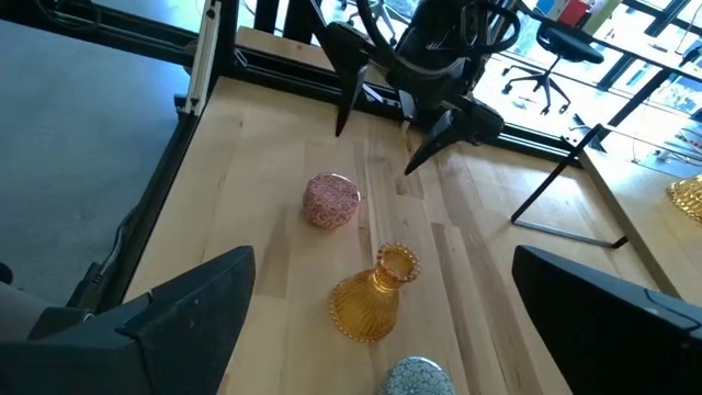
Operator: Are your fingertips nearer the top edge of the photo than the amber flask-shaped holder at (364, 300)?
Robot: Yes.
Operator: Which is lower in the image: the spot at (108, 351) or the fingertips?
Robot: In the image, the spot at (108, 351) appears lower than the fingertips.
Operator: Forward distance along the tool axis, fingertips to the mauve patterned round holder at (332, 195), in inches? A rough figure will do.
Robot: Approximately 11 in.
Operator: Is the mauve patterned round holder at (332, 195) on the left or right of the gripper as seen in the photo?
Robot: I'd say left.
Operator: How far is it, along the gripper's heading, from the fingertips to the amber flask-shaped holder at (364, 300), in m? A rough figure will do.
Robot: Estimated 0.18 m.
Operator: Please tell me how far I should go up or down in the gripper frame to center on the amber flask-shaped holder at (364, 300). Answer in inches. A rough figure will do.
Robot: In the tool frame, the vertical correction needed to align with the amber flask-shaped holder at (364, 300) is 6 in down.
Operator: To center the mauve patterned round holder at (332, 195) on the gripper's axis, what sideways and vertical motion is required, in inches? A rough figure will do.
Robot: The gripper should go 2 in to the left and 3 in down.
